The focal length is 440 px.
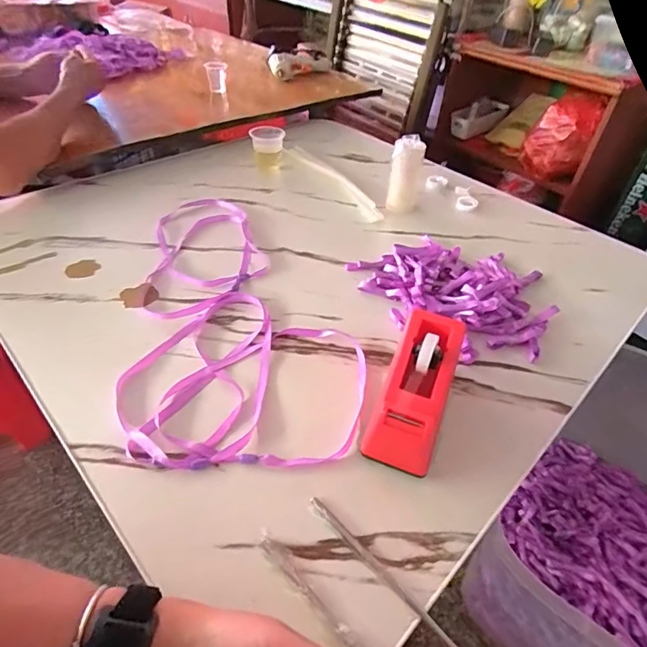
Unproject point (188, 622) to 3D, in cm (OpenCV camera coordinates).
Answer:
(-8.1, 18.1, 26.7)

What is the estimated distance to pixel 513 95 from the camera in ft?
5.775

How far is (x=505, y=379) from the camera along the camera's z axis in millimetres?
482

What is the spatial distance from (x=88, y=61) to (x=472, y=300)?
0.814 m

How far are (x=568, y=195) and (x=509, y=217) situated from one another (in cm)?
107.7

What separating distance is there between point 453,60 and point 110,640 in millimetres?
1916

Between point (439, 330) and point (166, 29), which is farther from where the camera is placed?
point (166, 29)

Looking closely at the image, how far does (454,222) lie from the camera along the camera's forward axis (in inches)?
30.86

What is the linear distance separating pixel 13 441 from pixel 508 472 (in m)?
1.291

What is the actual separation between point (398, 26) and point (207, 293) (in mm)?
1721

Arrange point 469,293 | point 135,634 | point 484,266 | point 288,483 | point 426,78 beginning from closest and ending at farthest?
point 135,634 → point 288,483 → point 469,293 → point 484,266 → point 426,78

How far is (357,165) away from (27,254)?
599 mm

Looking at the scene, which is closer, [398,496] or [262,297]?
[398,496]

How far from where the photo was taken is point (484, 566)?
0.631 metres

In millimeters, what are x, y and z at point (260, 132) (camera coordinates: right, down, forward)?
(-119, -362, 827)

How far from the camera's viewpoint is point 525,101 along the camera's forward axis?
5.819 feet

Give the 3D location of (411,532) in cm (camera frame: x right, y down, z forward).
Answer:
(7.1, 16.8, 35.5)

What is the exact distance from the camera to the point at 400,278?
0.585 meters

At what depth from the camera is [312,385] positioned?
461mm

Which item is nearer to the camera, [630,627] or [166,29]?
[630,627]

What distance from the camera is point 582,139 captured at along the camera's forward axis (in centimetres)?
145.7

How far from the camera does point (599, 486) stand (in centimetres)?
74.8

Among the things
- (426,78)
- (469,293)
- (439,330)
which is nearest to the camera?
(439,330)
